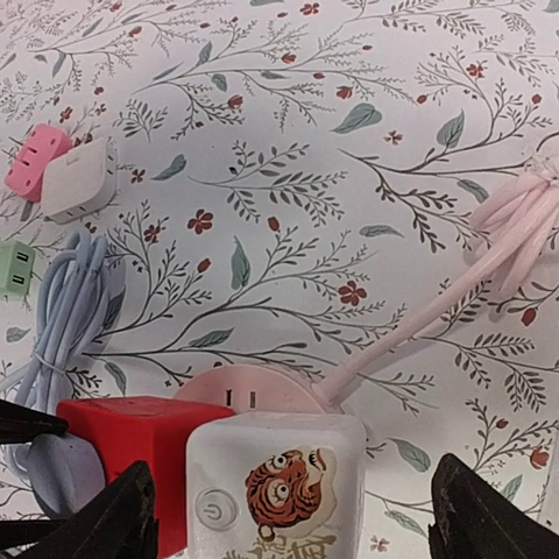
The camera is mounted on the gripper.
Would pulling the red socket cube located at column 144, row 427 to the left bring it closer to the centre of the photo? No.
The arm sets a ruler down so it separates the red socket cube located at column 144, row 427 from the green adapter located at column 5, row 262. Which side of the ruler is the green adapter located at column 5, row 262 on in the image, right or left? Left.
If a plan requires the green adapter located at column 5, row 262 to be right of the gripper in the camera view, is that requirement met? No.
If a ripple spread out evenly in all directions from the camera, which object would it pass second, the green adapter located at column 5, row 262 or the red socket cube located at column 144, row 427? The green adapter.
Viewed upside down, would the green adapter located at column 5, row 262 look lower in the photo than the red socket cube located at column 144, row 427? Yes.
